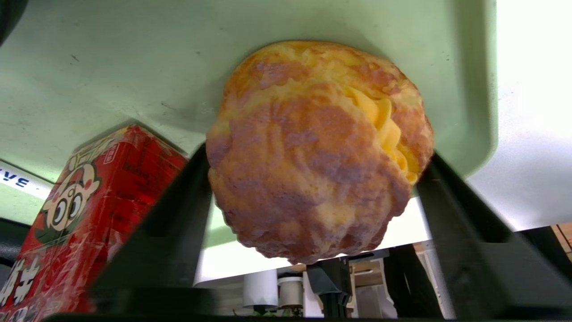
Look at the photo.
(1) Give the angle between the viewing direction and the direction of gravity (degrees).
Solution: Around 56 degrees
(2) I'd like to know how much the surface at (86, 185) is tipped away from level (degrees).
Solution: Around 89 degrees
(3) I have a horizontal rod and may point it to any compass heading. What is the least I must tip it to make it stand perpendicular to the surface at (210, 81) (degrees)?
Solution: Around 90 degrees
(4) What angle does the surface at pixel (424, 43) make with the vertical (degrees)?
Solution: Around 89 degrees
